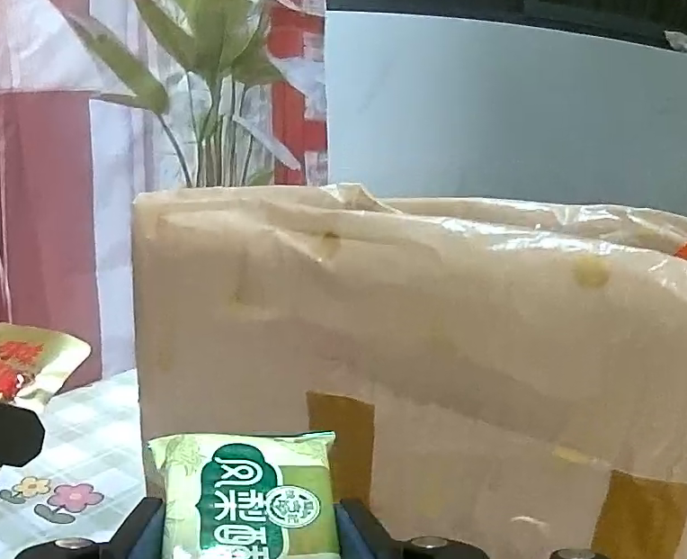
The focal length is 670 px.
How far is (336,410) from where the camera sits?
0.767 feet

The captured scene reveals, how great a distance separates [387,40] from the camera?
1209mm

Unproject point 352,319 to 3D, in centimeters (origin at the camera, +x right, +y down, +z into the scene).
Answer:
(0.3, 1.3, 22.3)

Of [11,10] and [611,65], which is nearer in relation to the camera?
[11,10]

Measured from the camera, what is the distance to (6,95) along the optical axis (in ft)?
1.886

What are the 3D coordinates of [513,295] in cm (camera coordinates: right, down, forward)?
(4.9, 0.4, 18.9)

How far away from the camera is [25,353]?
20.8 centimetres

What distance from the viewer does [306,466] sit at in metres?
0.127

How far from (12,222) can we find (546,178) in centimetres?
105.7

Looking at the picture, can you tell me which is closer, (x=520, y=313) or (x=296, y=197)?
(x=520, y=313)

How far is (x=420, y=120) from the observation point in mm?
1254

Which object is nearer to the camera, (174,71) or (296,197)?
(296,197)

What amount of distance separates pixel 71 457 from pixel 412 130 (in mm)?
934

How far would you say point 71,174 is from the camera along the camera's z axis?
0.647 m

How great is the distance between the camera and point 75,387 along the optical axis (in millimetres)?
685

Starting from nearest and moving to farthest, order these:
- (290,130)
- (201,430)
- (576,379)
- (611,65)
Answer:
1. (576,379)
2. (201,430)
3. (290,130)
4. (611,65)

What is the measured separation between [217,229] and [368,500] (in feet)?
0.383

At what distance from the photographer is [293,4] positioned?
86.3 cm

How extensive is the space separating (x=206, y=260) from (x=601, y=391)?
0.503 feet

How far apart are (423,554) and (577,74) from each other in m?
1.403

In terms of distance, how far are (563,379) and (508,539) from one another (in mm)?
60

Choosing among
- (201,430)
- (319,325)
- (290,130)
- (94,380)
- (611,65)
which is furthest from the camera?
(611,65)

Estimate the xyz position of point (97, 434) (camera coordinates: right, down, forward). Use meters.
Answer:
(-0.213, 0.133, 0.544)
